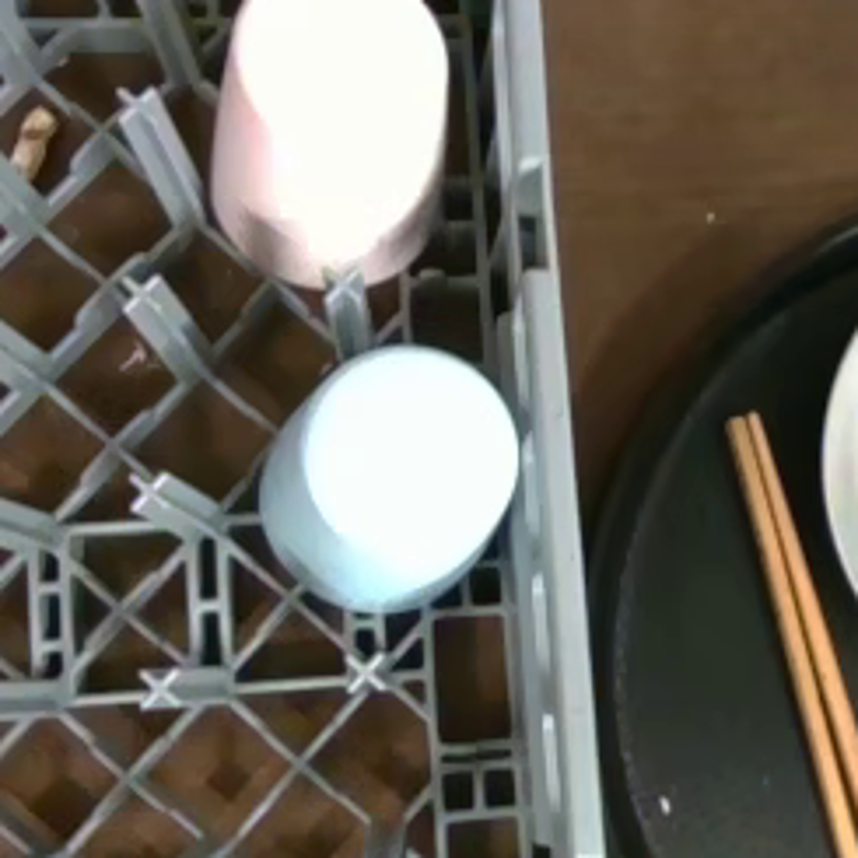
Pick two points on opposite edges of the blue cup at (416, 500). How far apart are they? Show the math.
Actual span ≈ 5.8 cm
Endpoints: (308, 404), (478, 556)
Span in the image = √((478 - 308)² + (556 - 404)²) = 228 px
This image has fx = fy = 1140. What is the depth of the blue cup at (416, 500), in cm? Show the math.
Depth = focal length × actual span / span in the image = 1140 × 5.8 / 228 = 29.0 cm
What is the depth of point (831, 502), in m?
0.395
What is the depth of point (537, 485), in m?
0.320
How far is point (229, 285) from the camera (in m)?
0.390
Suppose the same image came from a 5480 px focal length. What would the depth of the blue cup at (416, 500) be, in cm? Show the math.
Depth = focal length × actual span / span in the image = 5480 × 5.8 / 228 = 139.4 cm
